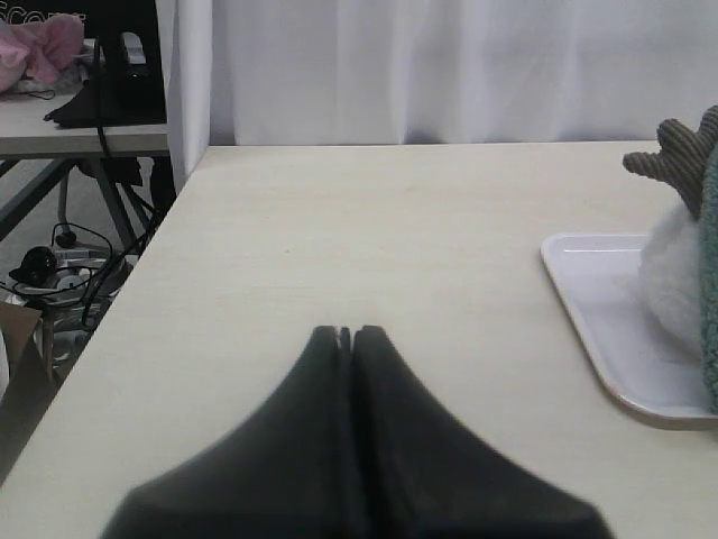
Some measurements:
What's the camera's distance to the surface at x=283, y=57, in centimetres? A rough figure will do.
64 centimetres
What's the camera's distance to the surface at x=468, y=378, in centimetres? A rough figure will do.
37 centimetres
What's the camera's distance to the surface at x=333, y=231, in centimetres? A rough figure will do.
53 centimetres
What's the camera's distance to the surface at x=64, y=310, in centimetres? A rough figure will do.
140 centimetres
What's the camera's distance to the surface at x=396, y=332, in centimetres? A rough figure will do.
41 centimetres
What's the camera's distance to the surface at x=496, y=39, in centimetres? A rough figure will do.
63 centimetres
